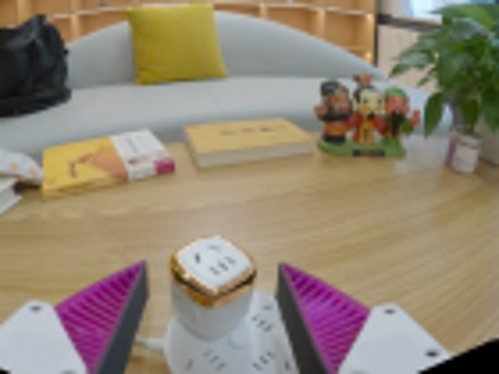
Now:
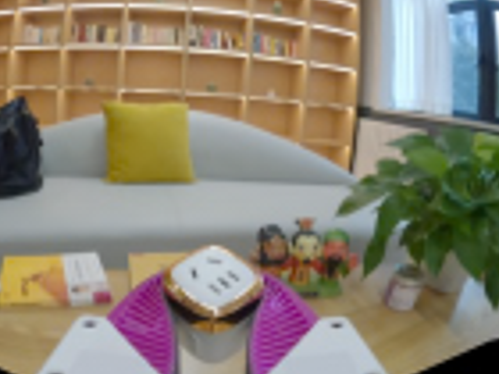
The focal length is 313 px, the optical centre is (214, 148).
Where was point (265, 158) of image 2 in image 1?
[295, 53]
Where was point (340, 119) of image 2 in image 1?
[360, 25]
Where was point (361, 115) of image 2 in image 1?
[381, 22]
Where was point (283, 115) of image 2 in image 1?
[303, 21]
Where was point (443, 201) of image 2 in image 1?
[493, 58]
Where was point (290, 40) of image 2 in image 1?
out of view
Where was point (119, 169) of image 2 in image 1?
[149, 71]
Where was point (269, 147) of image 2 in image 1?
[298, 43]
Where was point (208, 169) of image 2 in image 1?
[239, 66]
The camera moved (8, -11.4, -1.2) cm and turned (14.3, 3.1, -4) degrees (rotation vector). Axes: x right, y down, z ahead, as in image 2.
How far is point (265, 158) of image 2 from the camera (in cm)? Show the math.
Same point in image 1: (295, 53)
Lens distortion: too large to triangulate
Estimated depth ≈ 153.7 cm
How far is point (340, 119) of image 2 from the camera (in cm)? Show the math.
Same point in image 1: (360, 25)
Lens distortion: too large to triangulate
Estimated depth ≈ 311.6 cm
